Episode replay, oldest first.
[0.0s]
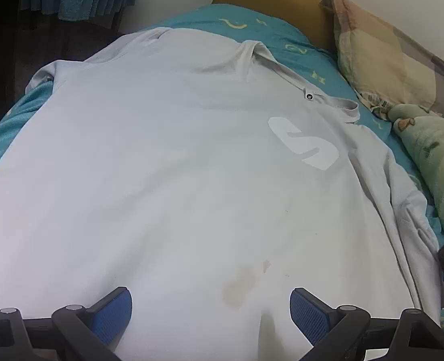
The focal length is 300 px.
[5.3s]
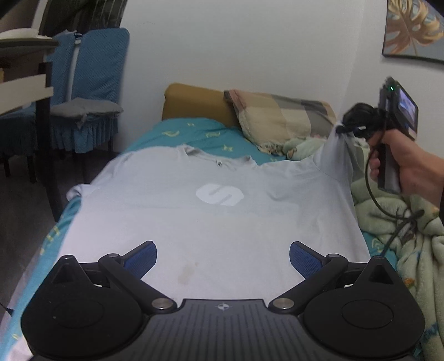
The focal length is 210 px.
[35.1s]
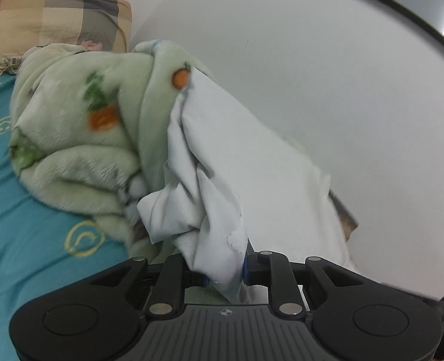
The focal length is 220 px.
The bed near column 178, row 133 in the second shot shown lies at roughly 750mm from the camera.
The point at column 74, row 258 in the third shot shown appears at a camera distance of 227mm.
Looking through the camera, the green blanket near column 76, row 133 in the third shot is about 250mm away.
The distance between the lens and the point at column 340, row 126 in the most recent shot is 438mm.
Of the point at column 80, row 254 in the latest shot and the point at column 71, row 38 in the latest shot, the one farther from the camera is the point at column 71, row 38 in the latest shot.
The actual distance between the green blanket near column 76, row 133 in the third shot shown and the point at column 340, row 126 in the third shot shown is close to 504mm.
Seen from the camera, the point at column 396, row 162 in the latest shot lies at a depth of 366mm.
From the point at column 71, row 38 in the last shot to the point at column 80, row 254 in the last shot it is 749mm.
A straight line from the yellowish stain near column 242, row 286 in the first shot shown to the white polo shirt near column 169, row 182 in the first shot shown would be 92mm long.
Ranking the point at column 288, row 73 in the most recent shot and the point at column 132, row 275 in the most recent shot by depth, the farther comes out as the point at column 288, row 73 in the most recent shot.
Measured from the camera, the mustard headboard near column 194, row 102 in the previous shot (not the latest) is 1004mm away.
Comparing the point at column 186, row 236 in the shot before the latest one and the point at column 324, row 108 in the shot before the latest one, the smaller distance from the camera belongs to the point at column 186, row 236 in the shot before the latest one.
